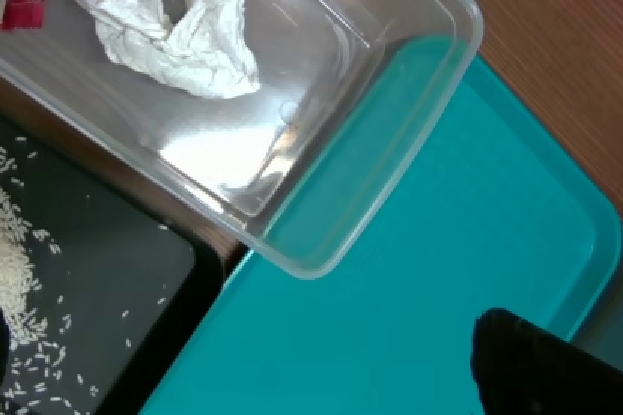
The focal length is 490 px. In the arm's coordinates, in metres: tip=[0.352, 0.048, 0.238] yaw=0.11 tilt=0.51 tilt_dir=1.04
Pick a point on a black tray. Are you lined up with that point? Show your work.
Black tray: pixel (131, 263)
Spot straight below the gripper: (126, 185)
Gap right in the image ~ 0.002 m
Gap up in the image ~ -0.054 m
Image right, in the arm's axes = (cos(yaw), sin(yaw)) = (cos(0.11), sin(0.11)) = (0.994, 0.110)
Image up, in the arm's axes = (-sin(yaw), cos(yaw)) = (-0.110, 0.994)
Move = gap right * image right + gap up * image up = 0.002 * (0.994, 0.110) + (-0.054) * (-0.110, 0.994) = (0.008, -0.053) m
New position = tip + move = (0.352, 0.048) + (0.008, -0.053) = (0.360, -0.005) m
Length of the move = sqrt(0.008**2 + (-0.053)**2) = 0.054 m
Lined up (within 0.02 m)? 0.054 >= 0.02, so no
